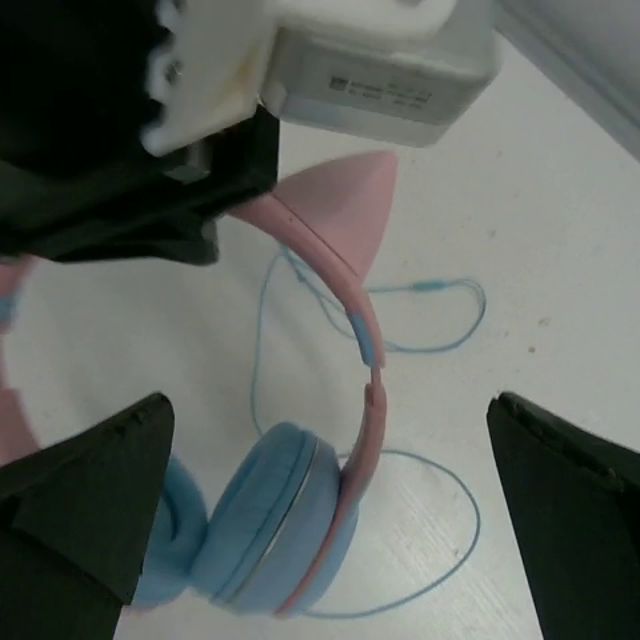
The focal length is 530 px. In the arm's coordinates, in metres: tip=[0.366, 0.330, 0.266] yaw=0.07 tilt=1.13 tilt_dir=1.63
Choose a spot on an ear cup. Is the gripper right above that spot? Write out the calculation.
Ear cup: pixel (278, 520)
Going straight down, the gripper lands at: (329, 455)
Gap right in the image: about -0.021 m
Gap up in the image: about -0.036 m
Image right, in the arm's axes = (cos(yaw), sin(yaw)) = (cos(0.07), sin(0.07)) = (0.998, 0.070)
Image up, in the arm's axes = (-sin(yaw), cos(yaw)) = (-0.070, 0.998)
Move = gap right * image right + gap up * image up = -0.021 * (0.998, 0.070) + (-0.036) * (-0.070, 0.998) = (-0.018, -0.037) m
New position = tip + move = (0.366, 0.330) + (-0.018, -0.037) = (0.348, 0.293) m
Length of the move = sqrt((-0.018)^2 + (-0.037)^2) = 0.041 m
Lined up (within 0.02 m)? 0.041 >= 0.02, so no
